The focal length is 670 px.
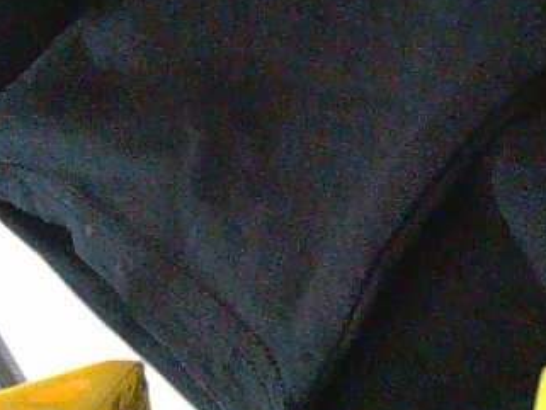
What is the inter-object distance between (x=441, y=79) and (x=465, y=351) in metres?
0.058

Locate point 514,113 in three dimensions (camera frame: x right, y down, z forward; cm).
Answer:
(4.8, -1.8, 12.8)

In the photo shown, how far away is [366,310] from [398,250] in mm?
15

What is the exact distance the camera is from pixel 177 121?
191 millimetres

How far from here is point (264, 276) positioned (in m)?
0.174

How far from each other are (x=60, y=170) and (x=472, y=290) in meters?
0.132

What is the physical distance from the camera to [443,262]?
5.62 inches

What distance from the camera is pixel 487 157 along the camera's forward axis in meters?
0.133

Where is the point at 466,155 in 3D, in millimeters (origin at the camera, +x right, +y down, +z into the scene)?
(39, -10, 133)

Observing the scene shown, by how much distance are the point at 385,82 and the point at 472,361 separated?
0.064 metres

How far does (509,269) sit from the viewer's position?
13.5 cm

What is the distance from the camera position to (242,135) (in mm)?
180

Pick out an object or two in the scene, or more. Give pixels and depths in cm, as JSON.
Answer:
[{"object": "hemmed sleeve", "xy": [269, 259], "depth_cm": 17.3}]

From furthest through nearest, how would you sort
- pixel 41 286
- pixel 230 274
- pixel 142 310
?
pixel 41 286, pixel 142 310, pixel 230 274

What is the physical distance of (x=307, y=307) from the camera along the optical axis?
0.162 meters

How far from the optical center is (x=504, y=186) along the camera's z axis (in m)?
0.131

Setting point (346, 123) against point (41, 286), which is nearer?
point (346, 123)

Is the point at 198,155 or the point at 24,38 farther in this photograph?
the point at 24,38
